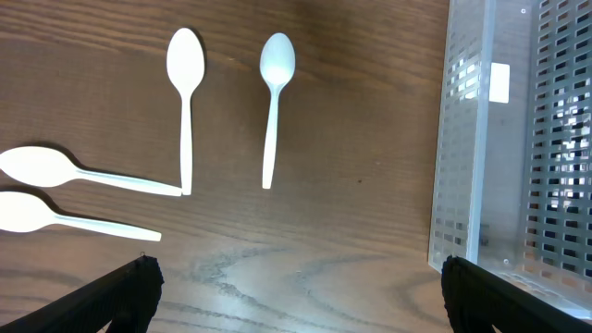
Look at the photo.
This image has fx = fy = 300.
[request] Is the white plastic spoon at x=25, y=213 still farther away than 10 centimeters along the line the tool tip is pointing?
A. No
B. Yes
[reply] B
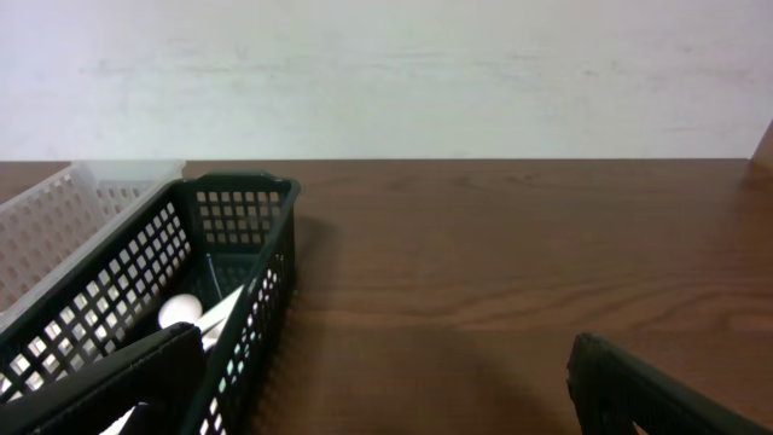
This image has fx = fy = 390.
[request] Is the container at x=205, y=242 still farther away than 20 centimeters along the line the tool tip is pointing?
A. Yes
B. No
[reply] A
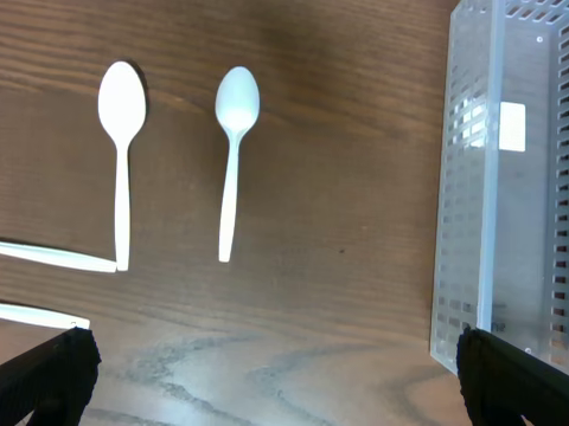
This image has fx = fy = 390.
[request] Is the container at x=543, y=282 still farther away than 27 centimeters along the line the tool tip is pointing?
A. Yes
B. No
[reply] B
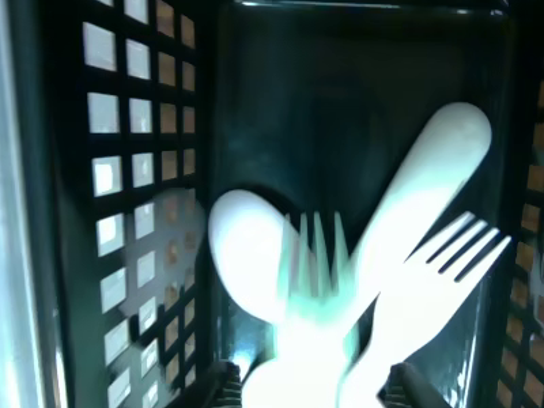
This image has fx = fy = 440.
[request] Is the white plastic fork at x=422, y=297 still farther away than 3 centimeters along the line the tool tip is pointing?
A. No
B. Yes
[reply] B
